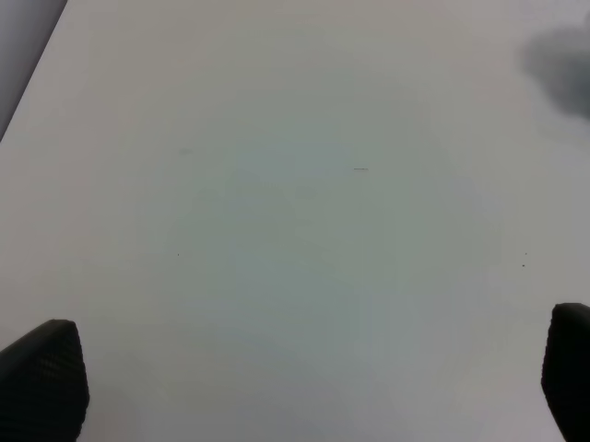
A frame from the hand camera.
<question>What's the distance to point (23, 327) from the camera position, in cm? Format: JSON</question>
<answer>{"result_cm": 37.1}</answer>
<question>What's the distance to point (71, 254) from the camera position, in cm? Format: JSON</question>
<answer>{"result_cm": 40.0}</answer>
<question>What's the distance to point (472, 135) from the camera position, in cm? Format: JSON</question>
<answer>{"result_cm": 46.4}</answer>
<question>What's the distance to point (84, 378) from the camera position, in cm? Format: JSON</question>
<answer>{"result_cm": 12.1}</answer>
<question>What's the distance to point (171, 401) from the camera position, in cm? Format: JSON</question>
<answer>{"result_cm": 34.8}</answer>
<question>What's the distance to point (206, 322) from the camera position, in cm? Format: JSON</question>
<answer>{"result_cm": 37.5}</answer>
